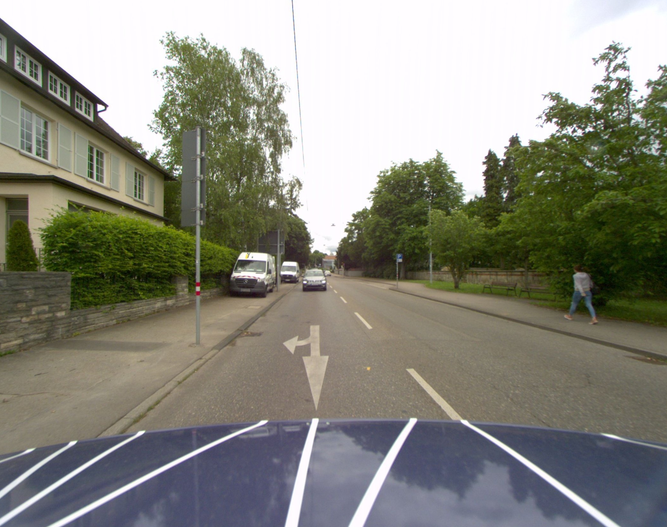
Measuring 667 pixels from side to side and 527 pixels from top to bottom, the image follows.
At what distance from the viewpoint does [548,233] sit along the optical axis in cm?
1111

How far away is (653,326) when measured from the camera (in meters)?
9.42

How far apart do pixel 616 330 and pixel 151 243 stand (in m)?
14.2

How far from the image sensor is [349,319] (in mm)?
10550

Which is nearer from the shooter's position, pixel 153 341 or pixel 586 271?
pixel 153 341

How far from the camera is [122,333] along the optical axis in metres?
6.89

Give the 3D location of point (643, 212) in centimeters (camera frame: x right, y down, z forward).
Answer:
(851, -140, 861)

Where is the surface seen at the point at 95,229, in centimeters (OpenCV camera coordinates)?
(-563, -81, 653)

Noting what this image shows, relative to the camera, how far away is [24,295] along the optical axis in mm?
4838

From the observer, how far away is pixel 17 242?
7006mm

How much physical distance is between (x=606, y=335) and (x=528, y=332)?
1873mm

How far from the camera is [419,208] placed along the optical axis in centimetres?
3933

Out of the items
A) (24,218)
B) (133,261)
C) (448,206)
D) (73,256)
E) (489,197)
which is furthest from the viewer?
(489,197)

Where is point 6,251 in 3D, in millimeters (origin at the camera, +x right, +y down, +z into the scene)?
(-8367, -313, 6914)

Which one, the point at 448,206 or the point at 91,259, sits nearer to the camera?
the point at 91,259

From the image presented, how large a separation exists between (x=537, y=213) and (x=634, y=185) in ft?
12.5

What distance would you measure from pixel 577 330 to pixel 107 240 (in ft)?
43.4

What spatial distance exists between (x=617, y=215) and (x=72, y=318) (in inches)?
499

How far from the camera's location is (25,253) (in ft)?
23.3

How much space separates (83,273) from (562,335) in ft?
41.3

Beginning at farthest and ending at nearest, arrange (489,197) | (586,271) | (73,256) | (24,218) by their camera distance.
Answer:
(489,197) → (586,271) → (24,218) → (73,256)

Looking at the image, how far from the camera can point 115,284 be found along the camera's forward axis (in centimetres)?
748

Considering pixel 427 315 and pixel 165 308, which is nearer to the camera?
pixel 165 308
